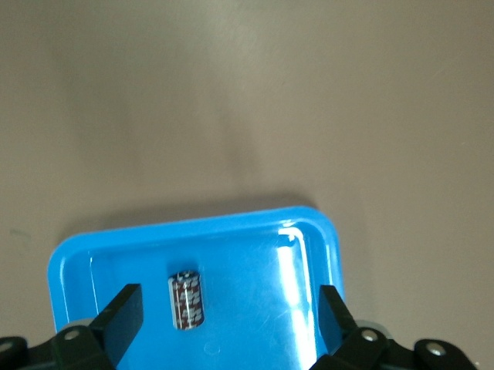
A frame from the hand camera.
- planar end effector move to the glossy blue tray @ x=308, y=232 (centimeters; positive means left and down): (-6.8, -0.8)
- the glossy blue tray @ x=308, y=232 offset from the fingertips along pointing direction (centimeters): 12.9
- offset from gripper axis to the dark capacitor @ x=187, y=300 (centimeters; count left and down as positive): (4.6, 4.9)
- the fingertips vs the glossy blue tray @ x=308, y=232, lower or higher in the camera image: lower
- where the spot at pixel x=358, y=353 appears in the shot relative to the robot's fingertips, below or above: below
